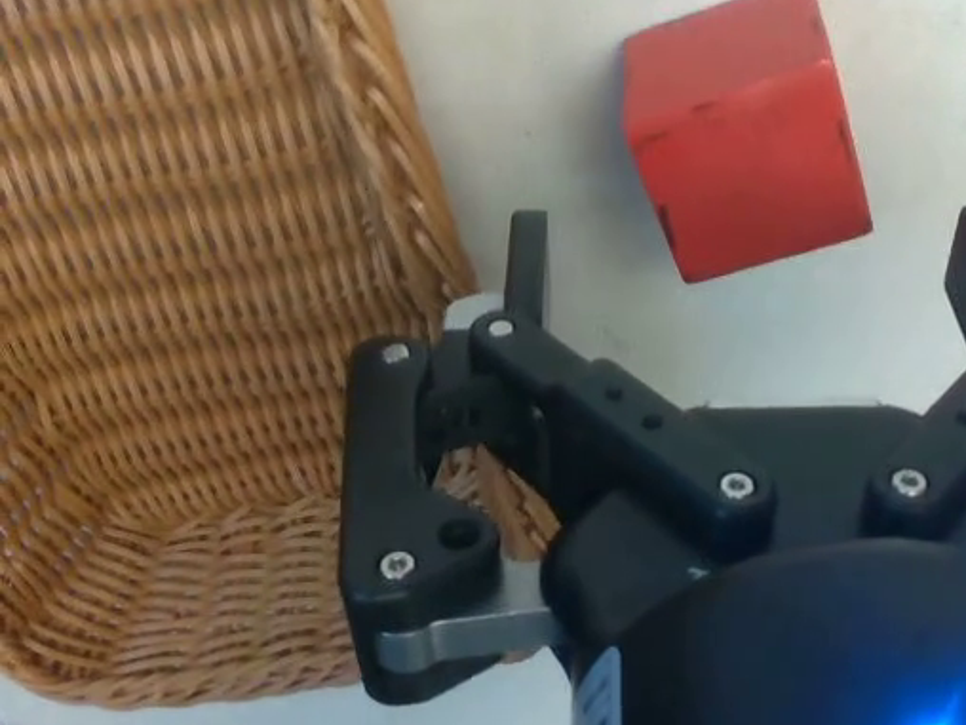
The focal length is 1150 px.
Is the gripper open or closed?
Open
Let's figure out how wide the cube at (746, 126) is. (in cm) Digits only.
4.8
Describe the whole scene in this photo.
A black robotic gripper is seen from above a pale, whitish surface. A brown woven wicker basket fills the left side, and a red cube with some dark scuffs on its edges sits in the upper right. A blue glow shows on the gripper's body at the lower right.
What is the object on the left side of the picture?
A brown wicker basket
